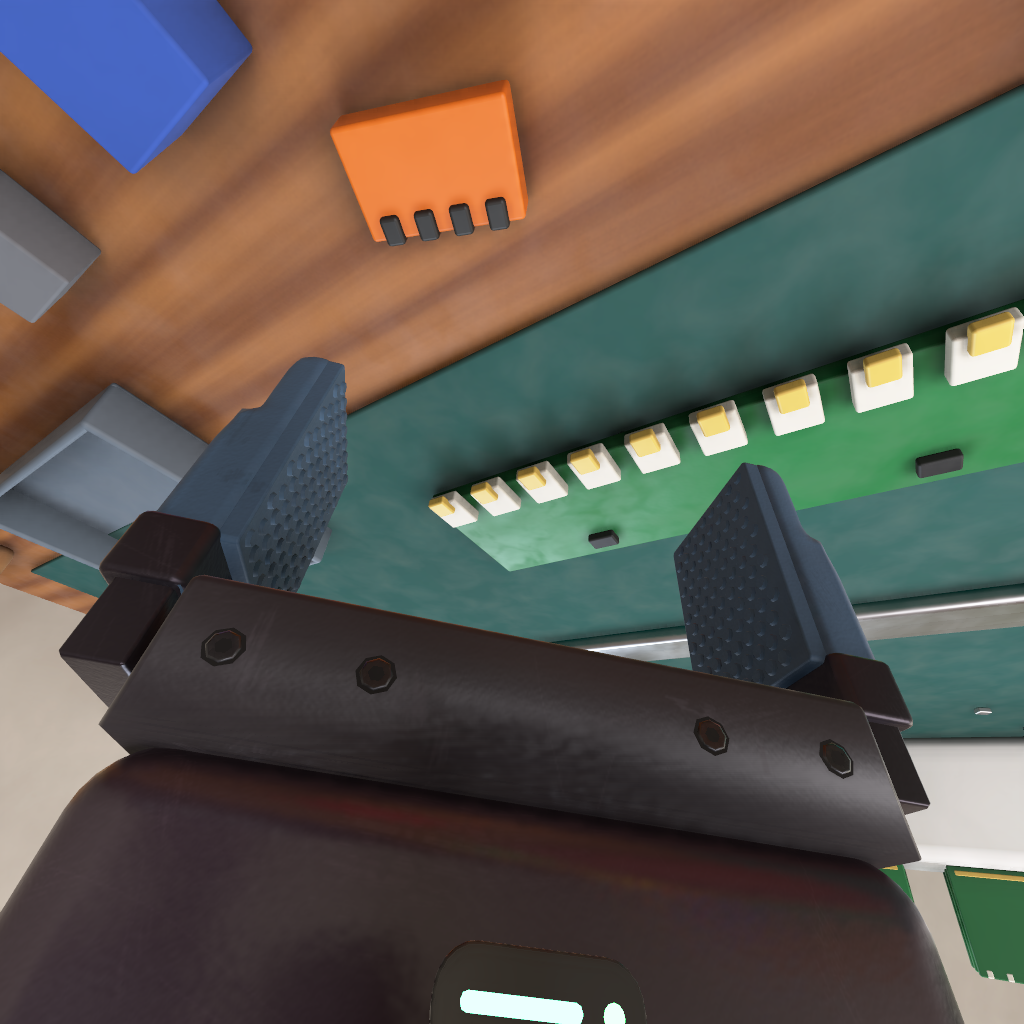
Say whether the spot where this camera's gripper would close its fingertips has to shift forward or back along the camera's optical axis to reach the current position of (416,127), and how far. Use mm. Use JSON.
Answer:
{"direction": "forward", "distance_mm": 86}

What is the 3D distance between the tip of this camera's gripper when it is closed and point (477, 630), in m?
0.069

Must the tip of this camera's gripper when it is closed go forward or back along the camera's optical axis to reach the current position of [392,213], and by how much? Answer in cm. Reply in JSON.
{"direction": "forward", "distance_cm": 11.7}

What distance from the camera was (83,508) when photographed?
1.795 ft

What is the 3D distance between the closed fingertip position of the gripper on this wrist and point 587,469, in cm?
23.4

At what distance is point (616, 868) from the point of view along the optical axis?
5.2 centimetres

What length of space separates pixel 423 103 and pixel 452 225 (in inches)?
1.88

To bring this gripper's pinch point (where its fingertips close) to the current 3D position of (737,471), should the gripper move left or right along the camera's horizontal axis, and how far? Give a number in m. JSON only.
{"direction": "right", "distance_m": 0.050}

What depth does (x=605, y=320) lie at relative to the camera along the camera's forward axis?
29.5 centimetres

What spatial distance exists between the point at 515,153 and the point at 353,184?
0.078m

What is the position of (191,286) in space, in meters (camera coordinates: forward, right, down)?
(0.314, -0.199, -0.140)

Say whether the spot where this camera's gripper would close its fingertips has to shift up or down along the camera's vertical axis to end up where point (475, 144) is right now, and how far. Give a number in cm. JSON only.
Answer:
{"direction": "up", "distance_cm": 14.9}

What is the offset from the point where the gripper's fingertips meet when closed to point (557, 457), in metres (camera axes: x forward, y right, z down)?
(0.259, 0.030, -0.032)

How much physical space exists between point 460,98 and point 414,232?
0.061 meters

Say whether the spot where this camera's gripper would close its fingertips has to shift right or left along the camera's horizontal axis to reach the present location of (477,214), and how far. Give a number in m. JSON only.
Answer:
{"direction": "left", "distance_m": 0.022}

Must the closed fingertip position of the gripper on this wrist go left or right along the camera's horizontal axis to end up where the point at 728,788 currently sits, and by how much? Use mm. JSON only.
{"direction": "right", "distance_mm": 21}

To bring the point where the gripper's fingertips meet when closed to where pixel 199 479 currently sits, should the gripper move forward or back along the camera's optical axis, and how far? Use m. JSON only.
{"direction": "back", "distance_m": 0.049}

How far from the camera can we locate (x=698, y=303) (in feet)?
0.919

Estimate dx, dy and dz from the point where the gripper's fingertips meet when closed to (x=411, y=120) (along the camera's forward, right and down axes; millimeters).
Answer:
(84, -48, -156)

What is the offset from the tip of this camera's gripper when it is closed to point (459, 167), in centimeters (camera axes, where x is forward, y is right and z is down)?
(9.7, -2.9, -14.5)
